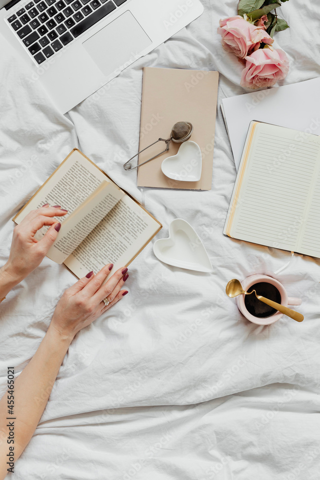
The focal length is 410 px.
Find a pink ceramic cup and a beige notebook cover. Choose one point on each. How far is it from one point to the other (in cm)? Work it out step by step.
Pink ceramic cup: pixel (279, 288), depth: about 67.4 cm
Beige notebook cover: pixel (171, 110), depth: about 71.0 cm
Offset in the image plane: about 35.1 cm
Depth offset = 71.0 - 67.4 = 3.6 cm
Distance = sqrt(offset in the image plane^2 + depth offset^2) = sqrt(35.1^2 + 3.6^2) = 35.3 cm
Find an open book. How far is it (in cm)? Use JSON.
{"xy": [92, 217], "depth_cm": 67.9}
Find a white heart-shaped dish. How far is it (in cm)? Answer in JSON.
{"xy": [183, 248], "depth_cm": 72.6}
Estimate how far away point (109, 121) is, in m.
0.716
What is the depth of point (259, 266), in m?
0.722
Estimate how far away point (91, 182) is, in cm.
69.9
